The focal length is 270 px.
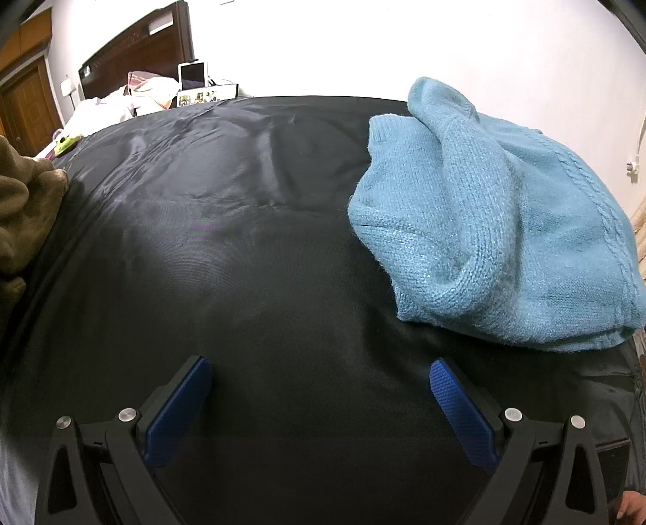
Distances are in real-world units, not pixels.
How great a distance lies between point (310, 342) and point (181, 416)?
7.0 centimetres

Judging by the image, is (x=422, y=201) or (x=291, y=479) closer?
(x=291, y=479)

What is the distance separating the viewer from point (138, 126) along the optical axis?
0.366 meters

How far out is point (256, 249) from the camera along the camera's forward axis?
0.164 meters

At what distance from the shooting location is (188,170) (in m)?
0.232

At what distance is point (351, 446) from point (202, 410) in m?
0.070

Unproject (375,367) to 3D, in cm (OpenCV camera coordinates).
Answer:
(2.5, 4.9, 11.7)

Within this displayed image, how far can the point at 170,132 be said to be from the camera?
0.315m

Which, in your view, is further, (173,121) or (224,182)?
(173,121)

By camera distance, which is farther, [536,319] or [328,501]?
[536,319]

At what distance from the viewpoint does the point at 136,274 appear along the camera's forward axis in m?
0.150

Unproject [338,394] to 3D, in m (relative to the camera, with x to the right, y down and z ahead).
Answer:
(0.007, 0.059, 0.109)

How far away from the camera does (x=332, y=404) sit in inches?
4.17

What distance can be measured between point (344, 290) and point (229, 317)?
64mm

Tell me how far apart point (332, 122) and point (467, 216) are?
255 mm

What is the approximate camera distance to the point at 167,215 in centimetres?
18.8

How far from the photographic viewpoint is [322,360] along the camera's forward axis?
12.0 centimetres

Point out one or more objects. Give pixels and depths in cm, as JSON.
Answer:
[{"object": "blue sweater", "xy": [502, 220], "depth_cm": 10.0}, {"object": "black sheet", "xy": [251, 237], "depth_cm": 17.1}]
